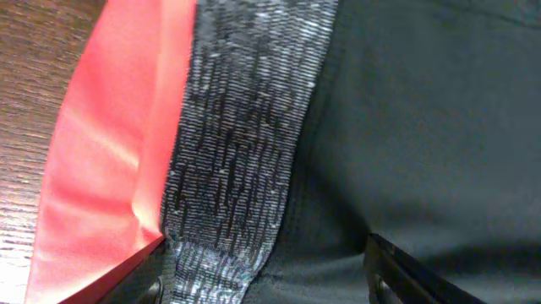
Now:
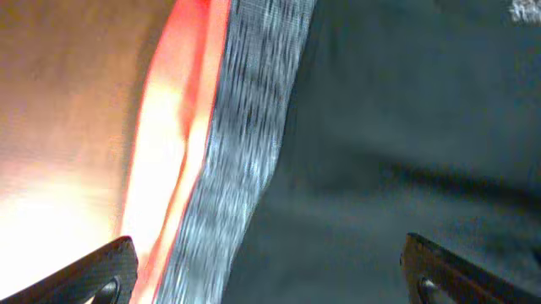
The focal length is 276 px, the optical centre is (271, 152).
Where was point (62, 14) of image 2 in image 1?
out of view
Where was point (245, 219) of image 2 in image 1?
out of view
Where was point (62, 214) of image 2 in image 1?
out of view
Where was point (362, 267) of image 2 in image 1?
out of view
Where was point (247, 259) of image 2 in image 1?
out of view
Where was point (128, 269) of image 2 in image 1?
on the gripper
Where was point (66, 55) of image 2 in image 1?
out of view
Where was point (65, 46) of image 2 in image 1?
out of view
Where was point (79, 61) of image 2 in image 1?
out of view
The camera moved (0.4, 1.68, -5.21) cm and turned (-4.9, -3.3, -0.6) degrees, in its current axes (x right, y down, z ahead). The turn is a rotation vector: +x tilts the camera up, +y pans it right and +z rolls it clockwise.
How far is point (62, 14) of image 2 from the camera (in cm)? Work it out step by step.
Same point in image 1: out of view, so can't triangulate
Depth ≈ 13.5 cm
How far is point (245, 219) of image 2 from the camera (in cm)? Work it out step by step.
Same point in image 1: out of view, so can't triangulate
Depth ≈ 17.0 cm
